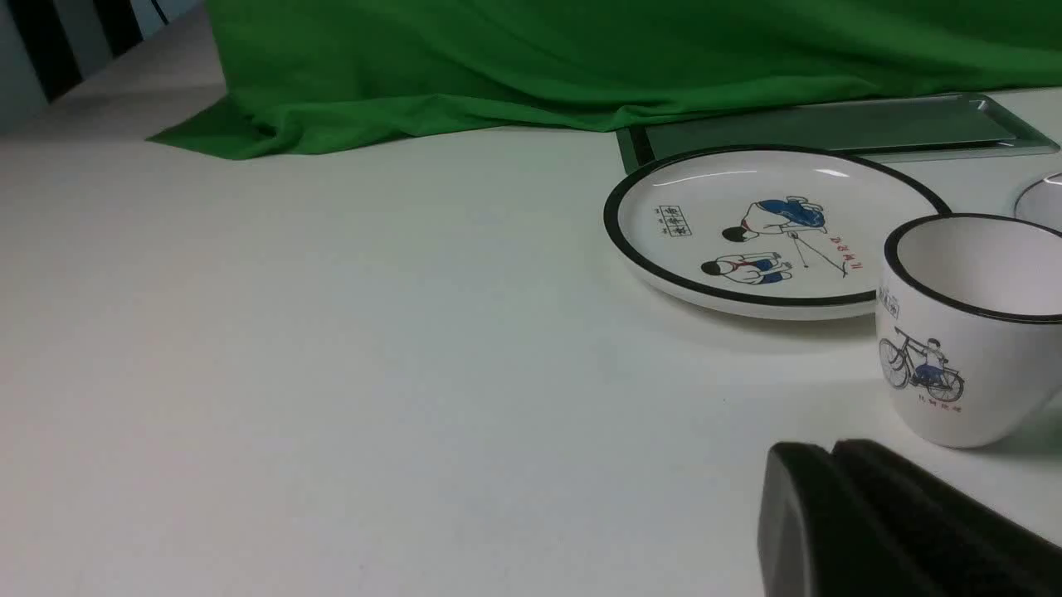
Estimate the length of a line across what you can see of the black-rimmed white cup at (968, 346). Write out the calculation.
Physical span ≈ 9.4 cm
Edge pixels: (968, 213), (968, 448)
Apparent span = 448 − 213 = 235 px
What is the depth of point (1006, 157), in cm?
51.4
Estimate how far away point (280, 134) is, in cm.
58.7
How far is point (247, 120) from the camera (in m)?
0.616
